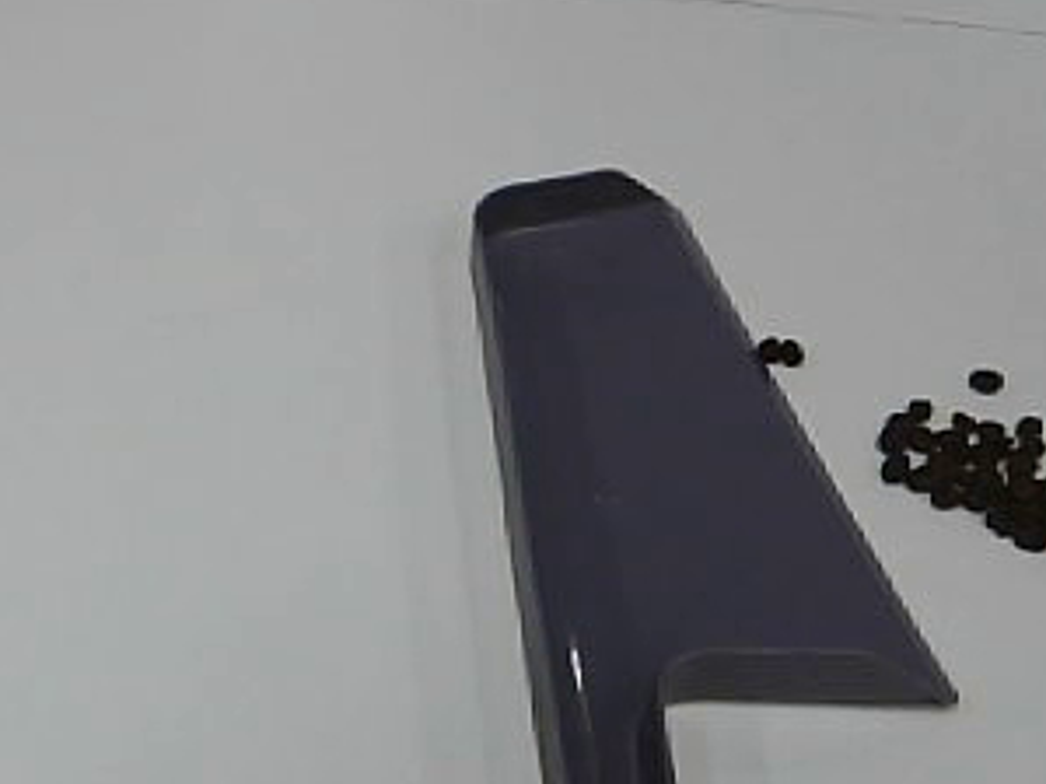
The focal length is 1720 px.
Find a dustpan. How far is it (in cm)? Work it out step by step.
Position in the image: (648, 565)
Edge pixels: (536, 719), (934, 664)
Apparent size = √((934 − 536)² + (719 − 664)²) = 402 px
Real size ≈ 10.5 cm
Distance from the camera = focal length × real size ÷ apparent size = 1720 × 10.5 ÷ 402 = 44.9 cm
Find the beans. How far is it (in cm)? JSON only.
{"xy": [1002, 467], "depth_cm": 49.1}
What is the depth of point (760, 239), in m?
0.552
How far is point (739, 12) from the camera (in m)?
0.639
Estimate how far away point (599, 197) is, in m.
0.551
